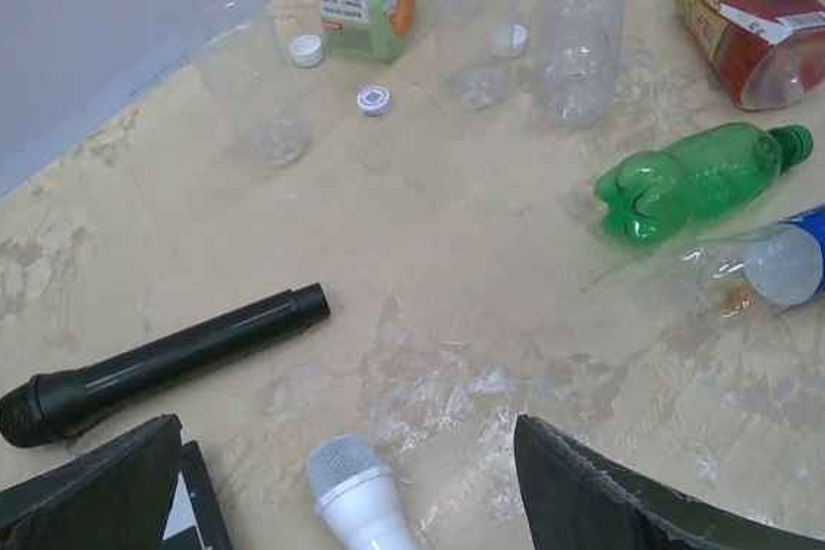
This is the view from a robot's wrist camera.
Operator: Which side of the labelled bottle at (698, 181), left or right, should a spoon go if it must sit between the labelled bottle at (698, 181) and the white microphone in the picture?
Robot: Left.
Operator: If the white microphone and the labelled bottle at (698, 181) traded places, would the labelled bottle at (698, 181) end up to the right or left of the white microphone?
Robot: Left.
